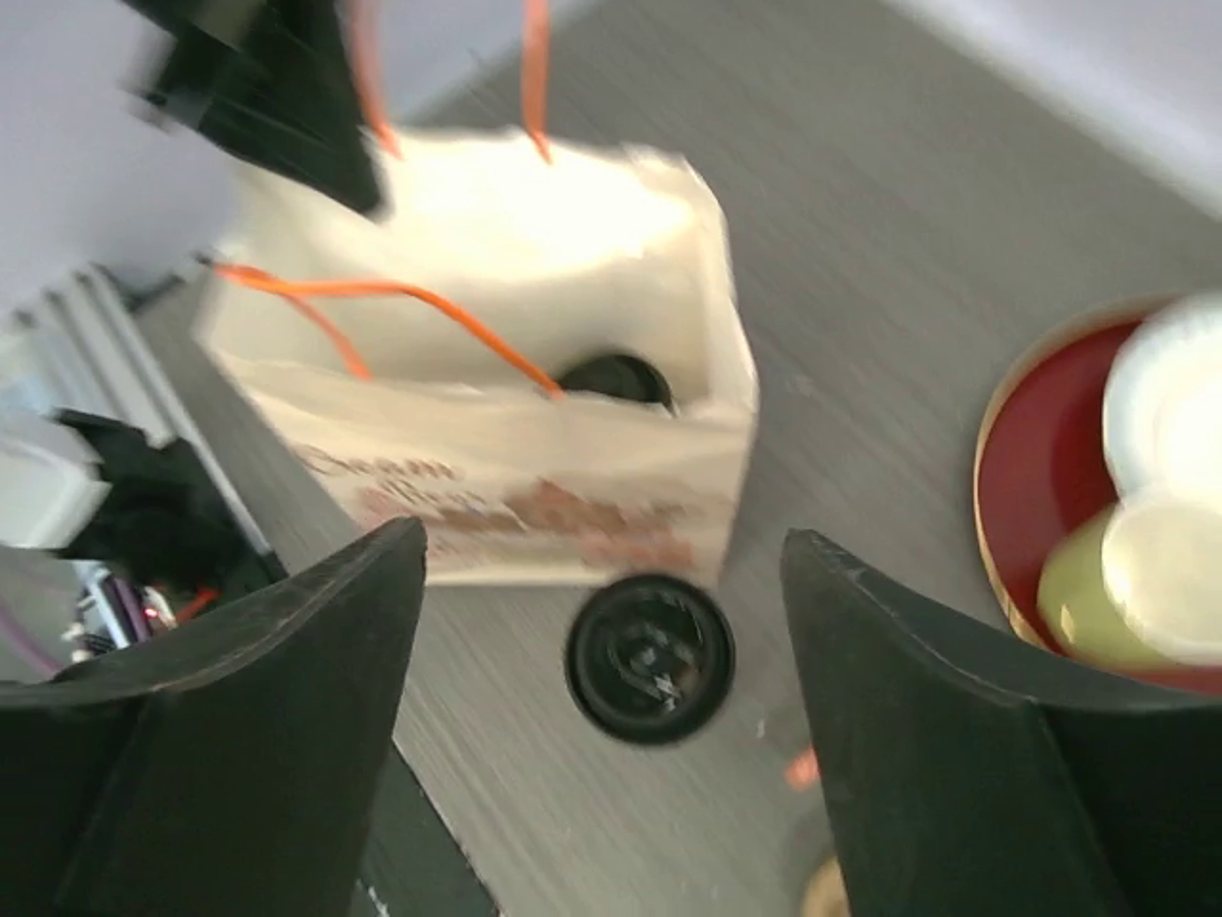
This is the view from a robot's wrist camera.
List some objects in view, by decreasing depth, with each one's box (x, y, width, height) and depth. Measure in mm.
red plate: [974, 296, 248, 397], 493 mm
white bowl: [1102, 292, 120, 214], 473 mm
black round lid: [558, 353, 114, 56], 406 mm
pale green cup: [1037, 506, 141, 163], 396 mm
black round lid: [565, 573, 170, 172], 374 mm
white gift bag: [199, 132, 559, 453], 293 mm

